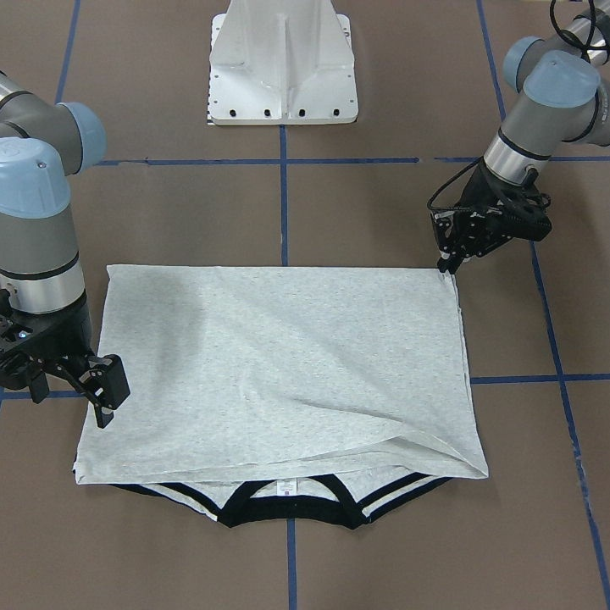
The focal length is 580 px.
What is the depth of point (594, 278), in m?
0.929
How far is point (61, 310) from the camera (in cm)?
57.3
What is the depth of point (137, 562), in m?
0.730
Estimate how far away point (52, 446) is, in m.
0.785
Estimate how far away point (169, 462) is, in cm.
77.0
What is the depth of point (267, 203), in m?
0.960
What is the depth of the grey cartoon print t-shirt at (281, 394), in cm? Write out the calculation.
Real size ≈ 37.0 cm
Edge pixels: (281, 265), (281, 524)
Size in pixels = 524 − 265 = 259 px
Distance from the camera = focal length × real size ÷ size in pixels = 580 × 37.0 ÷ 259 = 82.9 cm
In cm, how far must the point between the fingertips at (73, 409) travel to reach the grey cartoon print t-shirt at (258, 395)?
23.6
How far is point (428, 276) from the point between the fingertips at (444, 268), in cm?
2.9
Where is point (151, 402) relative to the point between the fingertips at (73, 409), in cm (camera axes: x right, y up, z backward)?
6.1, -0.9, -10.8
